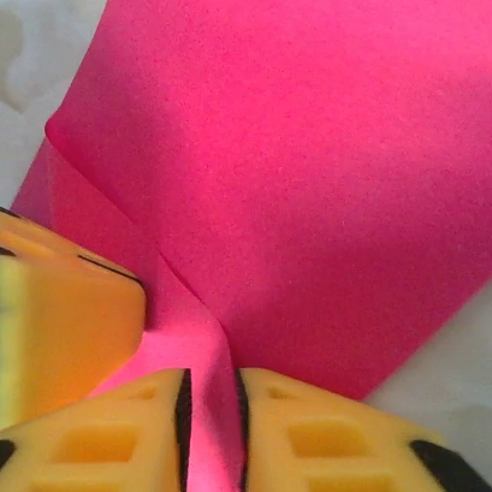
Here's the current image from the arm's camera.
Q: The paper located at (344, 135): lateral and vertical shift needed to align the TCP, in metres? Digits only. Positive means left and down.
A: [-0.023, -0.049]
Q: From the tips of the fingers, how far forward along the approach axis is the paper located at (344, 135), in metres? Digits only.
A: 0.011
